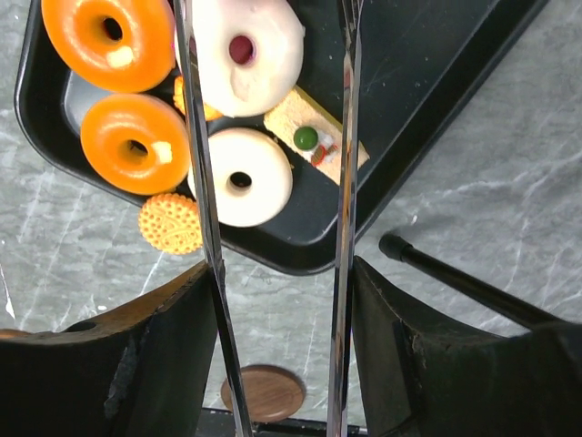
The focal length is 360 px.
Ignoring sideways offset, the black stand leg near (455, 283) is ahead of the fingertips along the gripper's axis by 1.2 inches.
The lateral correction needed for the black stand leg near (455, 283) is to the right.
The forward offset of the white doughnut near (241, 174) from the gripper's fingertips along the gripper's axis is 4.0 inches.
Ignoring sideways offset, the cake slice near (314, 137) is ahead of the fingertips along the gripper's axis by 3.4 inches.
